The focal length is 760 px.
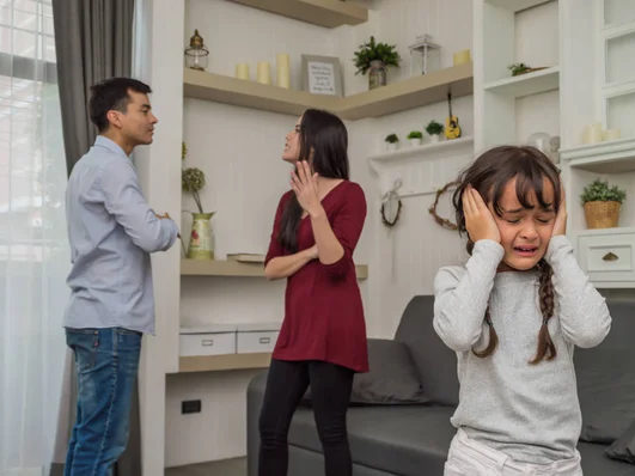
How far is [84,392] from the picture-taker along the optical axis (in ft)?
7.35

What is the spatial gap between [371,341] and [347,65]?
178 centimetres

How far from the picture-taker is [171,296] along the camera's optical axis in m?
3.40

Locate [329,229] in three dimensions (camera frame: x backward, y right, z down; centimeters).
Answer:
(-208, 3, -2)

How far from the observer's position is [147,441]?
329cm

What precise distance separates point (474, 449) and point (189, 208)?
2.77 m

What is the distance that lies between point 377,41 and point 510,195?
320 cm

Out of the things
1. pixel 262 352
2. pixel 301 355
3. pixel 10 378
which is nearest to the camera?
pixel 301 355

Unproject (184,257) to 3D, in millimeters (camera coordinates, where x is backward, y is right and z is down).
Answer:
(-3689, -641, 95)

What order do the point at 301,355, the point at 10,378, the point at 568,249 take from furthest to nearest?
1. the point at 10,378
2. the point at 301,355
3. the point at 568,249

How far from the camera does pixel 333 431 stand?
6.83 ft

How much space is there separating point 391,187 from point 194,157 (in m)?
1.08

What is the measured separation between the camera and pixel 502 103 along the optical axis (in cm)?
335

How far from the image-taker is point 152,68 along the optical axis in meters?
3.41

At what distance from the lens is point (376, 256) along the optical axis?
4.17 m

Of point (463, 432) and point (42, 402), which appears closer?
point (463, 432)

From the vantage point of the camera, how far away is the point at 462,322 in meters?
1.20

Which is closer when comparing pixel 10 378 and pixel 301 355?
pixel 301 355

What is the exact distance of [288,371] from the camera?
7.01ft

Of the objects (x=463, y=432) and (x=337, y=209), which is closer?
(x=463, y=432)

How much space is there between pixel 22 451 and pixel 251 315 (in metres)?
1.33

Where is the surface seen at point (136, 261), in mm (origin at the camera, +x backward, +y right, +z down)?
(-2367, -559, 72)

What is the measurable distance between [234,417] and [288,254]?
6.14 feet
